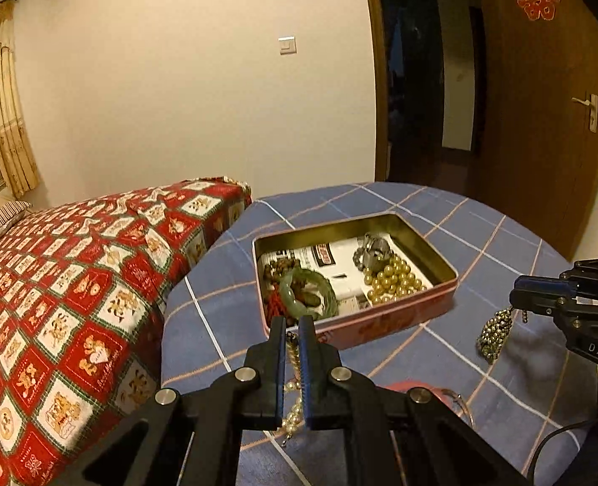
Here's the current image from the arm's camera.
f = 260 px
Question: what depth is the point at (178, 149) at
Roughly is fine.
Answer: 1.48 m from the camera.

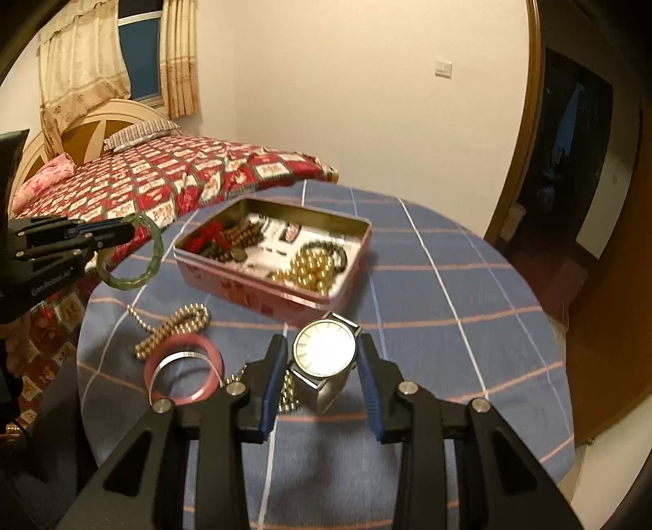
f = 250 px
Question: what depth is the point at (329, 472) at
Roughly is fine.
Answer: 0.13 m from the camera.

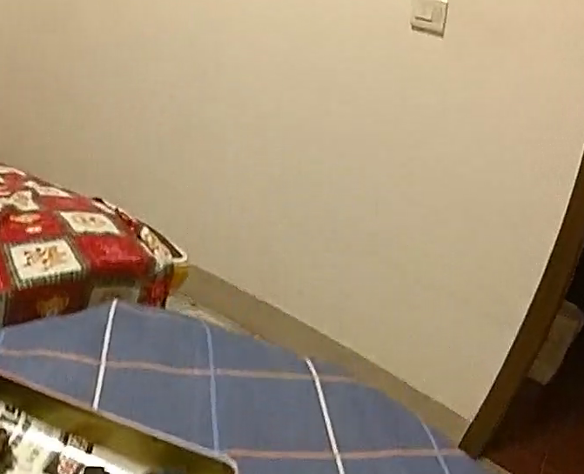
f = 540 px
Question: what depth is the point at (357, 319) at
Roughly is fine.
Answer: 1.52 m from the camera.

